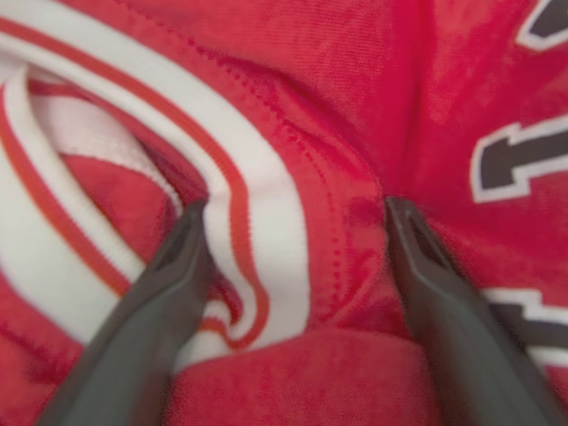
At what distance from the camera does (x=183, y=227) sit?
9.0cm

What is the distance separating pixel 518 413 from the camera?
0.186 ft

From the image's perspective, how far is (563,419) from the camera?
5.6 cm

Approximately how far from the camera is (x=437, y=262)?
8.0cm

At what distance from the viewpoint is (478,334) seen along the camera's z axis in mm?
66

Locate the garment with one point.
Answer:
[543,230]
